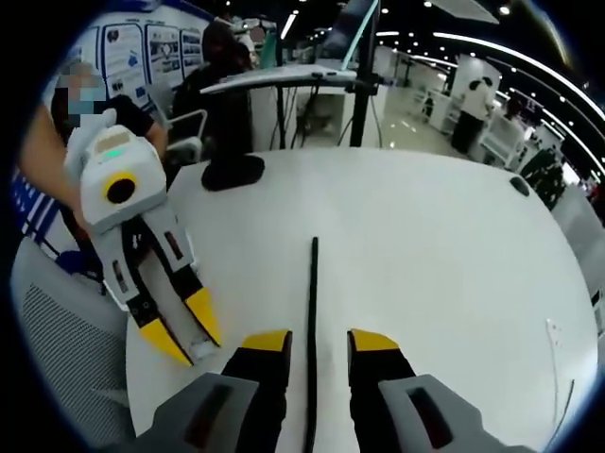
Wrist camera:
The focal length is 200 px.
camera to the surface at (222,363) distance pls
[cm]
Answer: The range from the camera to the surface at (222,363) is 13.0 centimeters.
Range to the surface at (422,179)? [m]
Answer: The depth of the surface at (422,179) is 0.316 meters.
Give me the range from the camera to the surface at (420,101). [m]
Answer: The camera sees the surface at (420,101) at a depth of 2.956 meters.
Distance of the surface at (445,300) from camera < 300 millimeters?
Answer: Yes.
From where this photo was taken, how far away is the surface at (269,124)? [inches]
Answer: The z-distance from the camera to the surface at (269,124) is 58.3 inches.
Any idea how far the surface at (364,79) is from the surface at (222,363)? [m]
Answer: Taking depth into account, the surface at (364,79) and the surface at (222,363) are 0.538 meters apart.
